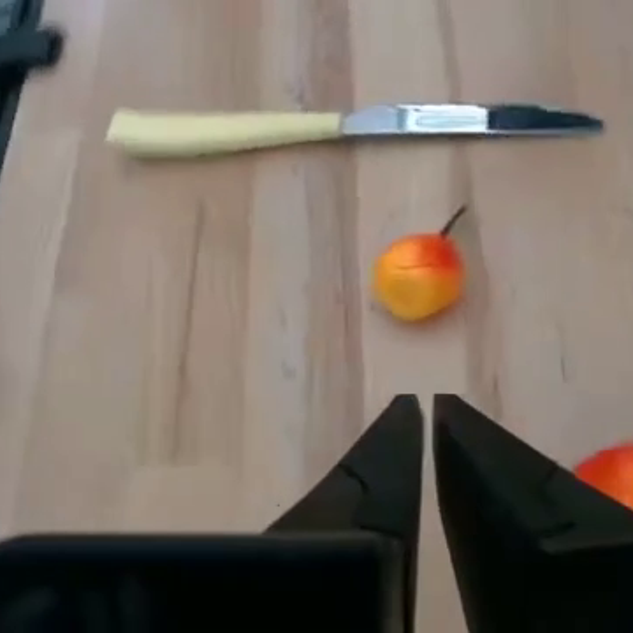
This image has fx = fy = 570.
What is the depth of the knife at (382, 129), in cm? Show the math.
Physical size ≈ 21.5 cm
Opposite edges: (108, 134), (602, 125)
Size in the image = sqrt((602 - 108)^2 + (134 - 125)^2) = 494 px
Distance = focal length * physical size / size in the image = 570 * 21.5 / 494 = 24.8 cm
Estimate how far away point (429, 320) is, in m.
0.21
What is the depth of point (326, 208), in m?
0.24
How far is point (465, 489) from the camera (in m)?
0.08
